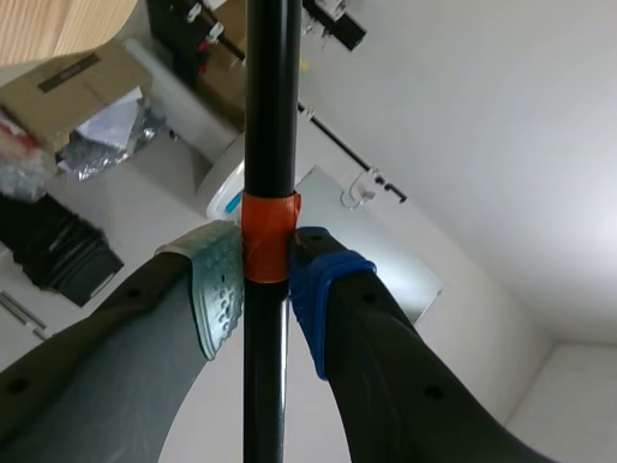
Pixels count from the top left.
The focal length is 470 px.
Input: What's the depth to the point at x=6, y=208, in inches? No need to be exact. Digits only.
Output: 70
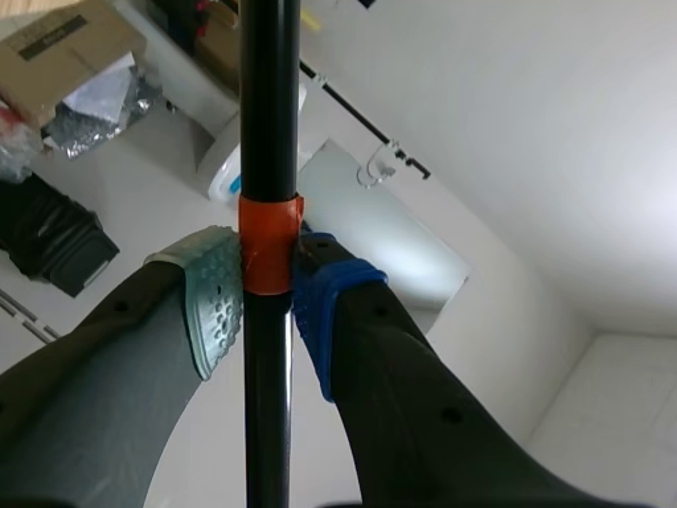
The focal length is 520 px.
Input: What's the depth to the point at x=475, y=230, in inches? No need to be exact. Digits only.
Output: 98
